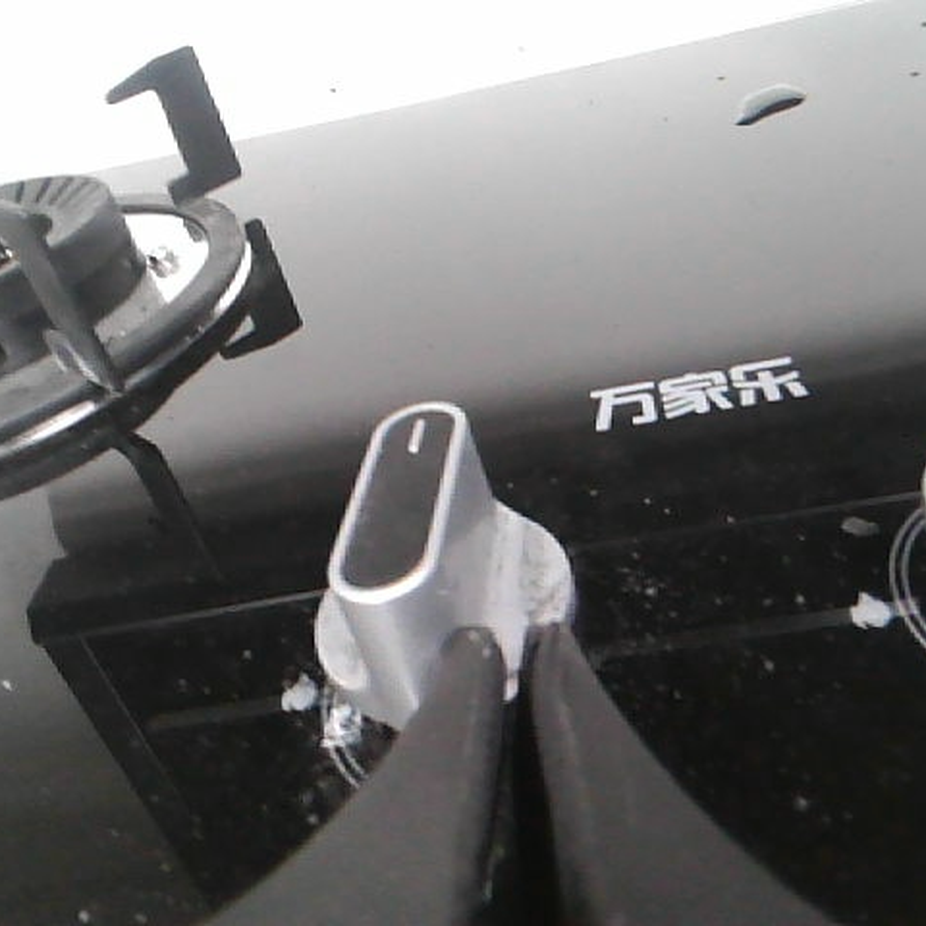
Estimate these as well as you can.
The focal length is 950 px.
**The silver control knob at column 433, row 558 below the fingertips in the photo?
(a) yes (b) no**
b

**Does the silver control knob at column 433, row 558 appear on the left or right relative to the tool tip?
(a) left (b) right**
a

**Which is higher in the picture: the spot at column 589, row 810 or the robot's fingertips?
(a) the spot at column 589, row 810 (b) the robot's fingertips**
b

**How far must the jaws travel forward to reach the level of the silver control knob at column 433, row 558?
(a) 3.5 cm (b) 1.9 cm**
b

